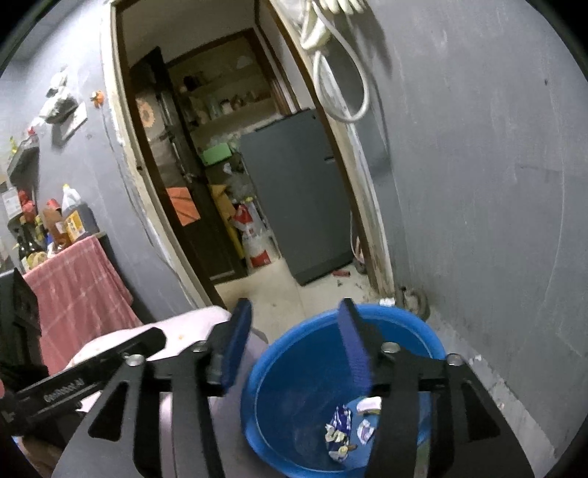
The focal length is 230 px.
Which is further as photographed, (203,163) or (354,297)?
(203,163)

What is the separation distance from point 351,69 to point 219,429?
2.986ft

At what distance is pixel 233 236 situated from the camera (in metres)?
1.65

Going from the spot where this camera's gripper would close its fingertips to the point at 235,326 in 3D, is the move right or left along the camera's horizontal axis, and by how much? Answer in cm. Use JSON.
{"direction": "left", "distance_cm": 2.6}

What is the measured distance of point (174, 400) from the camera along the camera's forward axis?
0.165 feet

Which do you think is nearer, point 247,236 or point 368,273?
point 368,273

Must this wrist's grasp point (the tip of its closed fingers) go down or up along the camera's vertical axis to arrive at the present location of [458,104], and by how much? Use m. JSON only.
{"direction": "up", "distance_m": 0.321}

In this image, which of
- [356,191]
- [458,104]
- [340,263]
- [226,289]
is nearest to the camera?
[458,104]

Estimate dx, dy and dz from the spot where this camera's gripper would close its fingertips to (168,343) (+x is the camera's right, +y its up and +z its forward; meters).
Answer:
(-0.179, -0.106, 0.140)

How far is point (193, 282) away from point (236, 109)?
1.59m

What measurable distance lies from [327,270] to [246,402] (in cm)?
102.1

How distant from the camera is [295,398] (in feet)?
1.09

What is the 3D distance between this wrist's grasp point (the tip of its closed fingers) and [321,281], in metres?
1.12

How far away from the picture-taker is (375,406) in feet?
1.16

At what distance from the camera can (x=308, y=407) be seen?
35.0 cm

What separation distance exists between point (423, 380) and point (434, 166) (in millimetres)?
582

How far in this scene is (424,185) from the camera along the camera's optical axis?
1.817 feet

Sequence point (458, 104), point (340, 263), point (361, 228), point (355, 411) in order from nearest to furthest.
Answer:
point (458, 104), point (355, 411), point (361, 228), point (340, 263)

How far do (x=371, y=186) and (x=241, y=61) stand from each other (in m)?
1.79

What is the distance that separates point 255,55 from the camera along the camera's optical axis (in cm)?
147.1

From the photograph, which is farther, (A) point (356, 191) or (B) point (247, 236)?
(B) point (247, 236)

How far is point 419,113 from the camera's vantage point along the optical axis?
0.43 m

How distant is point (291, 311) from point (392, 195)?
0.71 metres

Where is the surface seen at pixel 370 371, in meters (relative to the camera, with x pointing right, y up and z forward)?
(0.028, -0.045, 0.069)

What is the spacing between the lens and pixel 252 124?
5.711 feet

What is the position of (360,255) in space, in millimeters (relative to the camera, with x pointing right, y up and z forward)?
(363, -57, 1156)

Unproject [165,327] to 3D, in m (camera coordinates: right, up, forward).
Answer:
(-0.214, -0.140, 0.322)
